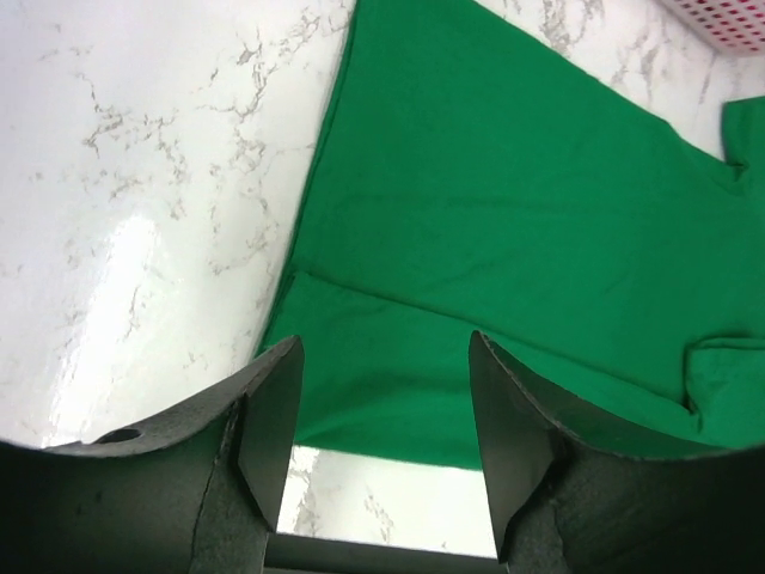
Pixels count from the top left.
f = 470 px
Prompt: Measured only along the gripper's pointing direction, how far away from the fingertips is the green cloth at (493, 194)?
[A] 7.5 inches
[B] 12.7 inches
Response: A

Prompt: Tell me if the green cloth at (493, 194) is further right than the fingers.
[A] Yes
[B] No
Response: A

